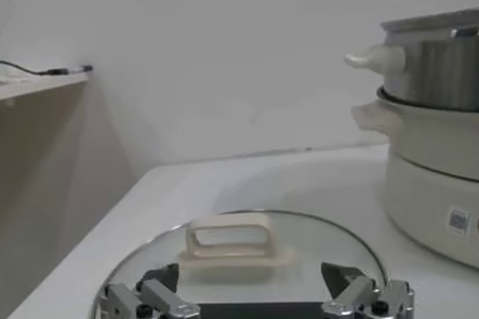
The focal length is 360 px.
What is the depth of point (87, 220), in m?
0.822
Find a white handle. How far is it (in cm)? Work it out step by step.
Pixel: (384, 58)
Opposite edges: (348, 55), (404, 62)
Size in the image = sqrt((404 - 348)**2 + (62 - 55)**2) = 56 px
Real size ~ 5.4 cm
Distance = focal length * real size / size in the image = 360 * 5.4 / 56 = 34.7 cm
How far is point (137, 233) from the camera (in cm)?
48.0
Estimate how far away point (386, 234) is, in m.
0.394
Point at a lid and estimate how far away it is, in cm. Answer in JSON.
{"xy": [249, 256], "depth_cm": 33.7}
